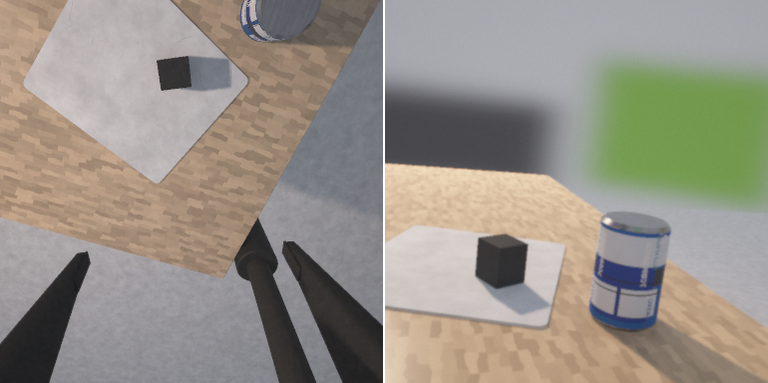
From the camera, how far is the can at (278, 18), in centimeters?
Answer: 32.7 centimetres
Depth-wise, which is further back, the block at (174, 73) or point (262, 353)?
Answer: point (262, 353)
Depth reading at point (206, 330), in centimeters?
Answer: 204.4 centimetres
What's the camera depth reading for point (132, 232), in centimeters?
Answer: 58.6 centimetres
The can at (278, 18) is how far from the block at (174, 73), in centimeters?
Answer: 14.9 centimetres
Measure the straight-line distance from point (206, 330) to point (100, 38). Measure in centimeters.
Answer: 206.3 centimetres
